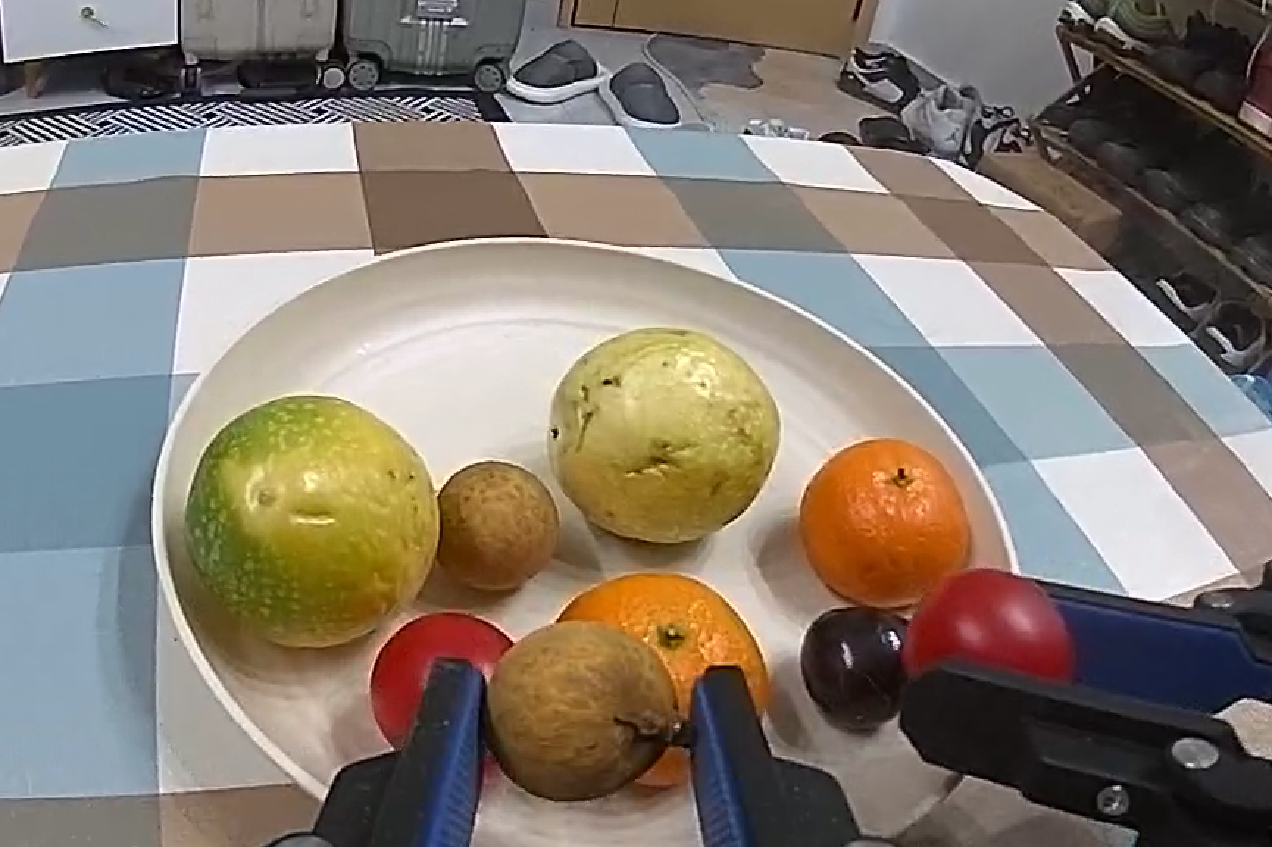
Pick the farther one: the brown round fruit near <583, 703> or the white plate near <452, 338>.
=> white plate
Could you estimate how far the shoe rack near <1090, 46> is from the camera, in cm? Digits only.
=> 162.8
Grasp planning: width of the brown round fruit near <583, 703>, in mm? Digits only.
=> 26
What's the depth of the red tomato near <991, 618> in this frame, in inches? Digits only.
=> 5.9
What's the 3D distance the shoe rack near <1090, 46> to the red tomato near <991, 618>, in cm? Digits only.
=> 202.9
